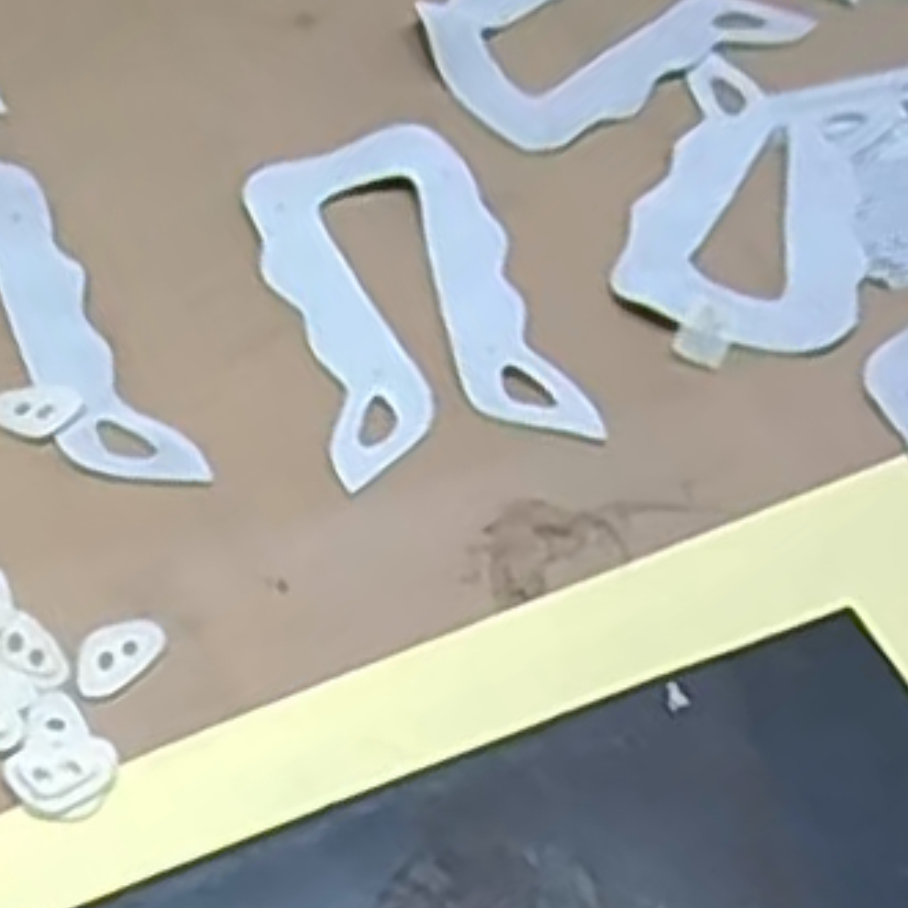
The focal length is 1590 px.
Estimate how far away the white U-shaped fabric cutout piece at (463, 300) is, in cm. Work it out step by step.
Edge pixels: (413, 124), (524, 428)
Physical span: about 9.7 cm
Span in the image = sqrt((524 - 413)^2 + (428 - 124)^2) = 324 px
Distance from the camera = focal length * physical span / span in the image = 1590 * 9.7 / 324 = 47.6 cm
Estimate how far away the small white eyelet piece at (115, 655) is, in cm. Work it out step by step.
Edge pixels: (78, 691), (157, 623)
Physical span: about 2.7 cm
Span in the image = sqrt((157 - 78)^2 + (691 - 623)^2) = 104 px
Distance from the camera = focal length * physical span / span in the image = 1590 * 2.7 / 104 = 41.3 cm
